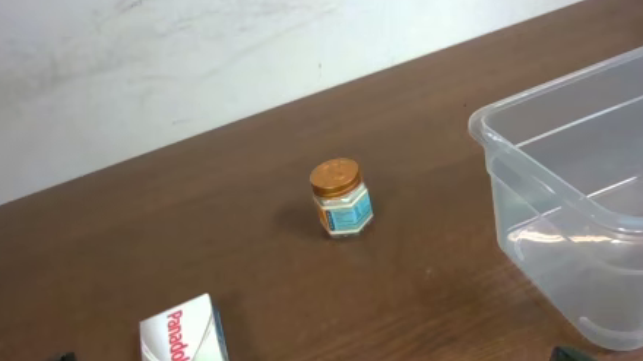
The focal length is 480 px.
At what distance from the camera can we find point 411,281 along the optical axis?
1.062 ft

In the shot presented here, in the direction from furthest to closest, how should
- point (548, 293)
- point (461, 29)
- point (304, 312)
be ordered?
point (461, 29) > point (304, 312) > point (548, 293)

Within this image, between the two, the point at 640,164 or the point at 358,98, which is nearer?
the point at 640,164

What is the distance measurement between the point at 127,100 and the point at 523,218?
48.2 cm

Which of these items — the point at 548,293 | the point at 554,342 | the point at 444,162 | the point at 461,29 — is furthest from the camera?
the point at 461,29

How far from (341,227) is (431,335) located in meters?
0.117

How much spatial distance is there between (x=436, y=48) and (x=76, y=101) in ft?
1.517

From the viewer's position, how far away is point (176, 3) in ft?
1.796

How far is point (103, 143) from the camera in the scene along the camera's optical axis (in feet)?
1.968

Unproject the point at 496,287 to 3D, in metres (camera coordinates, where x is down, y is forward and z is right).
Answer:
(0.069, 0.301, 0.112)

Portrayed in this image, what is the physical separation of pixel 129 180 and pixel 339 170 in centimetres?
30.7

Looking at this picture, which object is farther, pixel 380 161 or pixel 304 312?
pixel 380 161

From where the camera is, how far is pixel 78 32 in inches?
21.12

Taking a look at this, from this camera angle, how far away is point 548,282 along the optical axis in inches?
10.99

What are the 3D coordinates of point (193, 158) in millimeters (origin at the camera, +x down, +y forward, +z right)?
(-26, 565, -152)

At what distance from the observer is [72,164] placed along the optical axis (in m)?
0.602

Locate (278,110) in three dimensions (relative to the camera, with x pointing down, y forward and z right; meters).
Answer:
(-0.090, 0.620, -0.056)

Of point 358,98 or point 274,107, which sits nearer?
point 358,98

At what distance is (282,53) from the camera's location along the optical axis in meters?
0.603

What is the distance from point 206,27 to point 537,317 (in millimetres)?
471

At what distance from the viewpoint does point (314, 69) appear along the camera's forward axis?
0.622 m

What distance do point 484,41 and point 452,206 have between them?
1.134 ft

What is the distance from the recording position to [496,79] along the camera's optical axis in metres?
0.535
